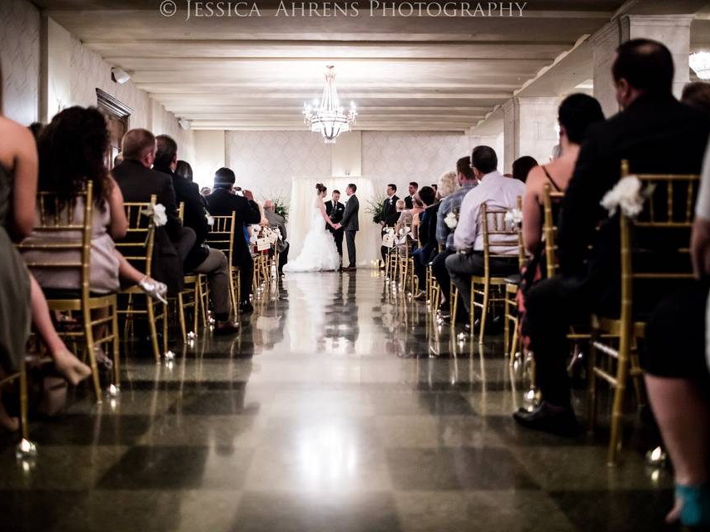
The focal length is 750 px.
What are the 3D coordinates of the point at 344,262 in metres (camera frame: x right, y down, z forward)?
(-0.24, -0.08, 16.44)

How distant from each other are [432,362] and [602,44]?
18.3ft

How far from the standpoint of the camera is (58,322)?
3.89 metres

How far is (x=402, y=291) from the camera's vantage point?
9.39 metres

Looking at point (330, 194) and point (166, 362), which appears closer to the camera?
point (166, 362)

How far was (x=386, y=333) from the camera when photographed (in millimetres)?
5450

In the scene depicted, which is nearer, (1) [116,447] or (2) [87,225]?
(1) [116,447]

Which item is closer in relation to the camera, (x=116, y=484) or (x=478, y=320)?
(x=116, y=484)

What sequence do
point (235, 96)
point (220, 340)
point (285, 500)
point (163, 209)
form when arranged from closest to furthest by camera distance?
point (285, 500), point (163, 209), point (220, 340), point (235, 96)

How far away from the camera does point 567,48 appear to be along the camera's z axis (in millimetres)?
9309

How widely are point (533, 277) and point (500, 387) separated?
594mm

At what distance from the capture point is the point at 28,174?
8.09 feet

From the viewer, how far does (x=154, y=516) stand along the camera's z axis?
6.15 feet

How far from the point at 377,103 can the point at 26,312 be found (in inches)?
443

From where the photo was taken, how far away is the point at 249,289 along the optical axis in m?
7.02

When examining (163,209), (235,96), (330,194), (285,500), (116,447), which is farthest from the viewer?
(330,194)

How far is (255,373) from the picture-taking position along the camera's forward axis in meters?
3.87

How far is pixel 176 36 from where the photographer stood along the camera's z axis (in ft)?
28.1

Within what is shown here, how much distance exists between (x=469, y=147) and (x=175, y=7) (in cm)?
1070

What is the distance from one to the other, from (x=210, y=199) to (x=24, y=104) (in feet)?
8.32

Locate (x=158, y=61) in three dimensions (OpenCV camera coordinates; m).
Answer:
(-2.66, -2.76, 10.07)

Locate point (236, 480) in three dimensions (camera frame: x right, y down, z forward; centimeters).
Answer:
(-34, 62, 217)

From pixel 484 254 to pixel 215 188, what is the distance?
2836mm
